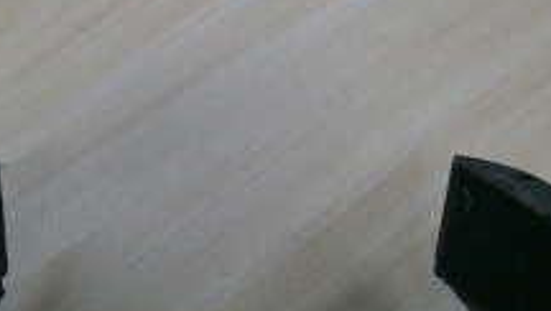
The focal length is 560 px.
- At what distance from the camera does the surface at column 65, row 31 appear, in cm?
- The depth is 13.5 centimetres.
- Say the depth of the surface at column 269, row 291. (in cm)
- Approximately 11.6 centimetres.
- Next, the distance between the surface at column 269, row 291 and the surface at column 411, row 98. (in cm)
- Best guess: 5.9 centimetres.
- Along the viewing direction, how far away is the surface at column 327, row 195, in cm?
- Roughly 12.7 centimetres from the viewpoint.
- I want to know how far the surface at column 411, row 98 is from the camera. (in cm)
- Around 14.1 centimetres.
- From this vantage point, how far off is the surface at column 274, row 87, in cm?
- I'd say 13.6 centimetres.
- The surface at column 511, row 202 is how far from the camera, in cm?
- It's 8.5 centimetres away.
